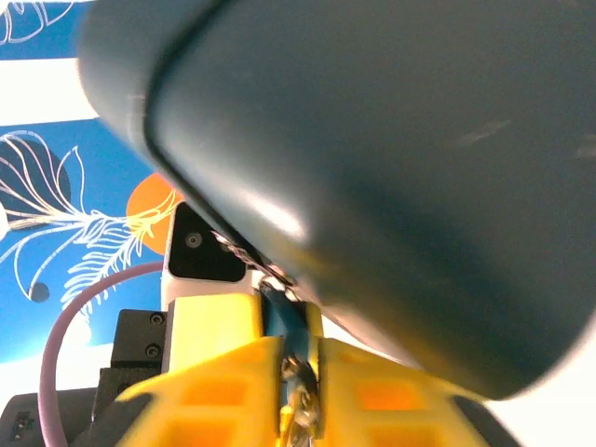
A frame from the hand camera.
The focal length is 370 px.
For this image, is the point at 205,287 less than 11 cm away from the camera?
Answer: no
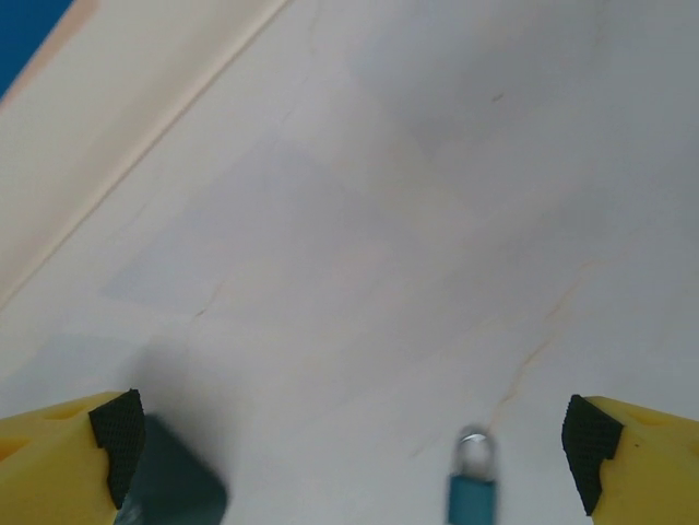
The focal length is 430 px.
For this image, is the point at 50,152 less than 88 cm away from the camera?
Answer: yes
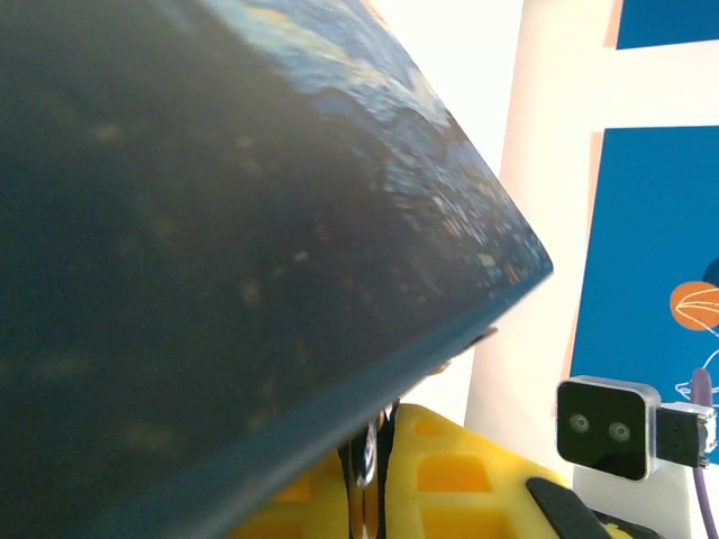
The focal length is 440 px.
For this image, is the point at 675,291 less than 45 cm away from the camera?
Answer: no
